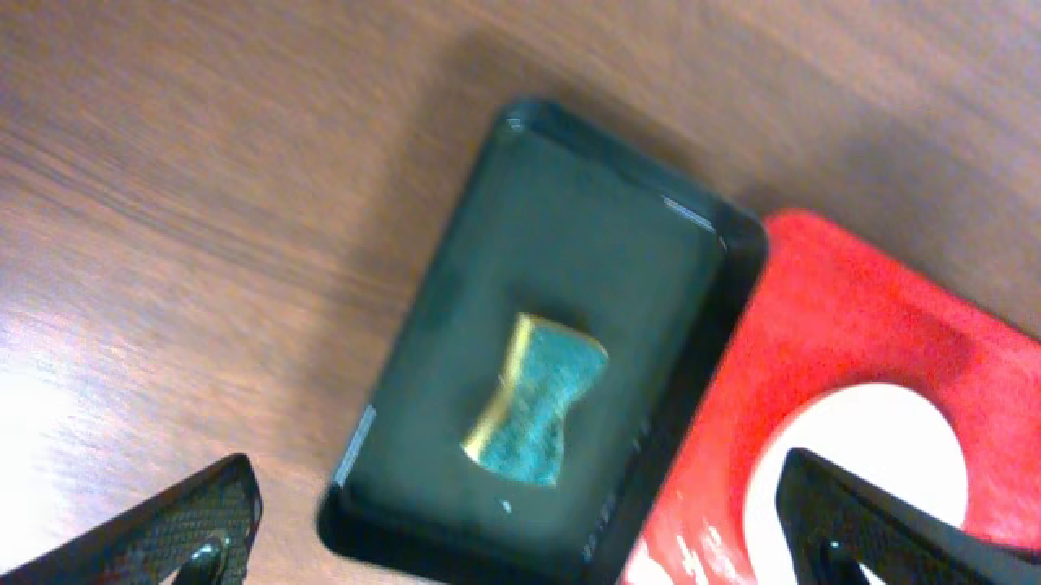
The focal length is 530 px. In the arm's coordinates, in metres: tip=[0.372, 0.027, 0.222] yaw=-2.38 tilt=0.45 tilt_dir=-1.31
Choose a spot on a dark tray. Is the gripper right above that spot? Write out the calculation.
Dark tray: at (537, 212)
Going straight down, the gripper lands at: (434, 323)
Gap right in the image: about 0.063 m
Gap up in the image: about 0.069 m
Image right, in the arm's axes = (cos(yaw), sin(yaw)) = (cos(-2.38), sin(-2.38)) = (-0.724, -0.690)
Image up, in the arm's axes = (-sin(yaw), cos(yaw)) = (0.690, -0.724)
Move = gap right * image right + gap up * image up = 0.063 * (-0.724, -0.690) + 0.069 * (0.690, -0.724) = (0.002, -0.093) m
Goal = tip + move = (0.372, 0.027) + (0.002, -0.093) = (0.374, -0.066) m
Distance to move = sqrt(0.002^2 + (-0.093)^2) = 0.093 m
Lined up (within 0.02 m)? 0.093 >= 0.02, so no
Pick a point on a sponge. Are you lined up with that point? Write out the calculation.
Sponge: at (537, 403)
Going straight down, the gripper lands at: (434, 323)
Gap right in the image: about 0.059 m
Gap up in the image: about -0.045 m
Image right, in the arm's axes = (cos(yaw), sin(yaw)) = (cos(-2.38), sin(-2.38)) = (-0.724, -0.690)
Image up, in the arm's axes = (-sin(yaw), cos(yaw)) = (0.690, -0.724)
Move = gap right * image right + gap up * image up = 0.059 * (-0.724, -0.690) + (-0.045) * (0.690, -0.724) = (-0.074, -0.008) m
Goal = tip + move = (0.372, 0.027) + (-0.074, -0.008) = (0.298, 0.019) m
Distance to move = sqrt((-0.074)^2 + (-0.008)^2) = 0.074 m
Lined up (within 0.02 m)? 0.074 >= 0.02, so no
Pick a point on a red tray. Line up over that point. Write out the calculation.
Red tray: at (846, 309)
Going straight down, the gripper lands at: (434, 323)
Gap right in the image: about 0.303 m
Gap up in the image: about 0.006 m
Image right, in the arm's axes = (cos(yaw), sin(yaw)) = (cos(-2.38), sin(-2.38)) = (-0.724, -0.690)
Image up, in the arm's axes = (-sin(yaw), cos(yaw)) = (0.690, -0.724)
Move = gap right * image right + gap up * image up = 0.303 * (-0.724, -0.690) + 0.006 * (0.690, -0.724) = (-0.215, -0.213) m
Goal = tip + move = (0.372, 0.027) + (-0.215, -0.213) = (0.157, -0.186) m
Distance to move = sqrt((-0.215)^2 + (-0.213)^2) = 0.303 m
Lined up before moving (within 0.02 m)? 0.303 >= 0.02, so no
